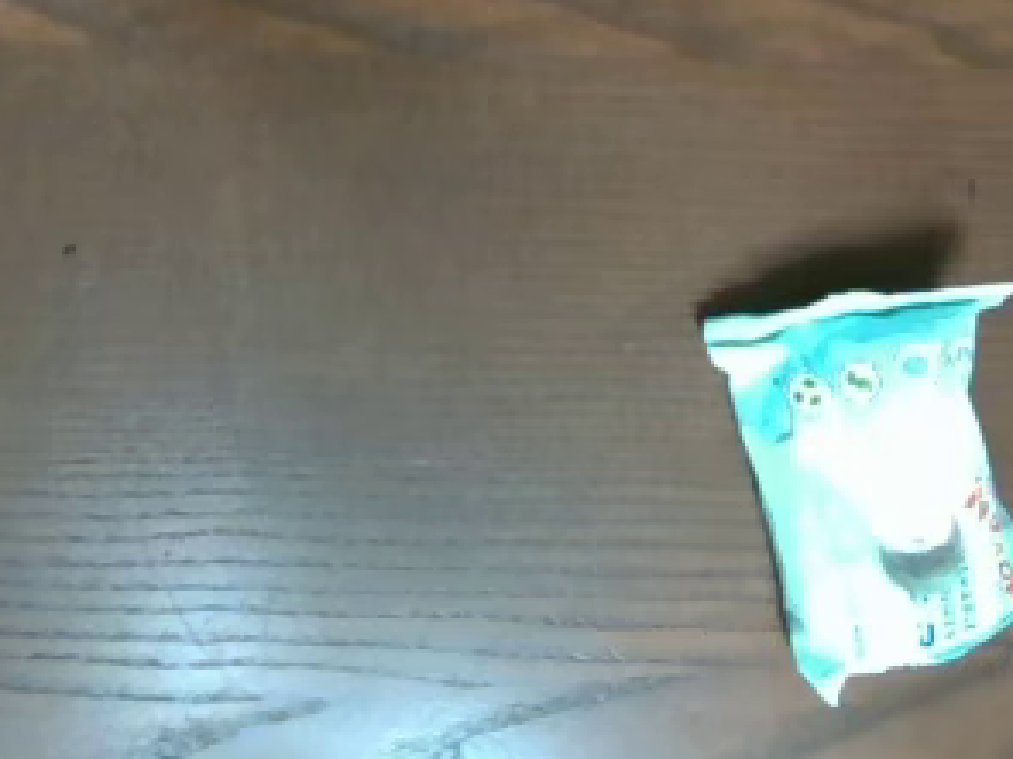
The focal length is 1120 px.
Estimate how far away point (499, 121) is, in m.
0.315
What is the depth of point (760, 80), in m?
0.326
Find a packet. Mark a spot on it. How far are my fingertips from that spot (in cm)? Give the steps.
Where the fingertips would meet: at (485, 699), depth ≈ 9.5 cm
Packet: at (904, 558), depth ≈ 31.9 cm
Forward = object depth − fingertip depth = 31.9 − 9.5 = 22.4 cm
Right of the fingertips ≈ 11.8 cm
Down from the fingertips ≈ 3.9 cm
Total distance = √(forward² + right² + down²) = √(22.4² + 11.8² + 3.9²) = 25.6 cm
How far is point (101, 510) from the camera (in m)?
0.304
